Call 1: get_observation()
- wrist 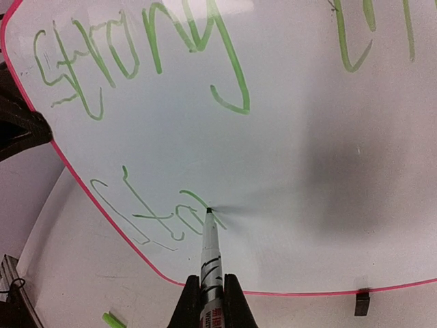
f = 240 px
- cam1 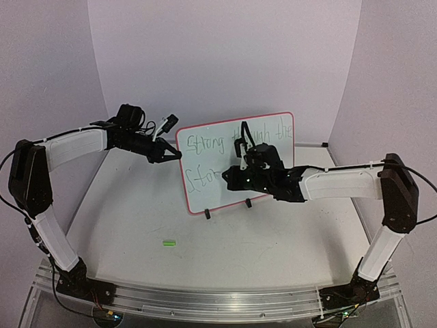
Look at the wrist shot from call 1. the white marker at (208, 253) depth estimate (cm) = 10.8
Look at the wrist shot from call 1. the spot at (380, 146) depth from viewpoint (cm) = 9.0
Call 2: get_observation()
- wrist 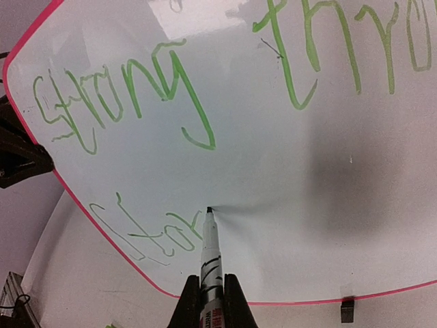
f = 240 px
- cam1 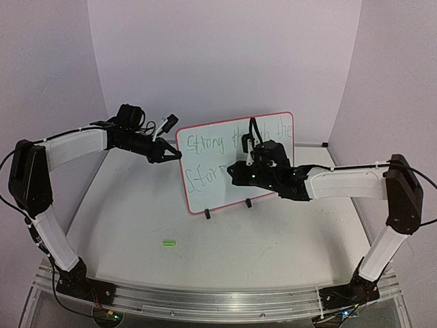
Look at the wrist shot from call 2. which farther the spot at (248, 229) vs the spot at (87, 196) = spot at (87, 196)
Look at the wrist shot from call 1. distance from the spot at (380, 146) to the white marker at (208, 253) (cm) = 9.6
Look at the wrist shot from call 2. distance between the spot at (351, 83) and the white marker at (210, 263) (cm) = 9.9
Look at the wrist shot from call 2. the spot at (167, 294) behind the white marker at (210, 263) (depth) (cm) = 17.0
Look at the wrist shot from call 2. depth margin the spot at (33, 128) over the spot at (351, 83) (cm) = 6.0
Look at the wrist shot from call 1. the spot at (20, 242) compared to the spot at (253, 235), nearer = spot at (253, 235)
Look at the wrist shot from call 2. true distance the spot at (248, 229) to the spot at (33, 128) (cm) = 17.6
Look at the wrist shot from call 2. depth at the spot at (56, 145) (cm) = 14.8
